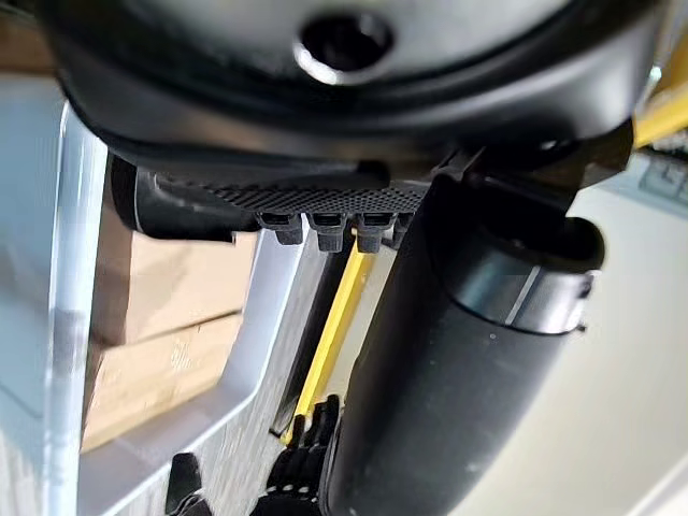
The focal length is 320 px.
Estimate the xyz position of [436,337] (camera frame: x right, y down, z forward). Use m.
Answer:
(0.016, 0.013, 0.066)

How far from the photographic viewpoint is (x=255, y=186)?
0.241 feet

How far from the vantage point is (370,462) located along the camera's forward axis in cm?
8.7

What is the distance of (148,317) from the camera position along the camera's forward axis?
0.471m

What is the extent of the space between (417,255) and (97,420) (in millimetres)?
602

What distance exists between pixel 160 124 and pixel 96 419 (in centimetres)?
59.2

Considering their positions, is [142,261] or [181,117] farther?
[142,261]

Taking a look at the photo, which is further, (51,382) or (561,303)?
(51,382)

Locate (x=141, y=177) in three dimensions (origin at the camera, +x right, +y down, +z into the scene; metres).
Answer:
(-0.234, -0.102, 0.356)

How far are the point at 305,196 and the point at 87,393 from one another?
542mm

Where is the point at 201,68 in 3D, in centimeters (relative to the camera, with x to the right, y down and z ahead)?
(-2.2, -2.8, 4.5)

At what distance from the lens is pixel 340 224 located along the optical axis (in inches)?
5.67

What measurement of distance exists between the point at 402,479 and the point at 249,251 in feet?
1.882

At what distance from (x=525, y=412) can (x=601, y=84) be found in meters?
0.063

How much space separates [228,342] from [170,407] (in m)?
0.149

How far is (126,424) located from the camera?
1.703 feet

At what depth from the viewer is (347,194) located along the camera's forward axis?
8.0 cm

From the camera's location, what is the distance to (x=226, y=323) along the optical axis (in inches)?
25.41

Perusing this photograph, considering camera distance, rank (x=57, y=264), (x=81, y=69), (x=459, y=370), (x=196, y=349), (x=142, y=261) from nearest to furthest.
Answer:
(x=81, y=69) → (x=459, y=370) → (x=57, y=264) → (x=142, y=261) → (x=196, y=349)

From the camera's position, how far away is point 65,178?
0.891ft

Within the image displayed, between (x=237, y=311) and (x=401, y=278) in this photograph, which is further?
(x=237, y=311)

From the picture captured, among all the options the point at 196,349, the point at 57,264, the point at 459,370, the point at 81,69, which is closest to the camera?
the point at 81,69

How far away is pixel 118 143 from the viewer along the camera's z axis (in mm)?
57
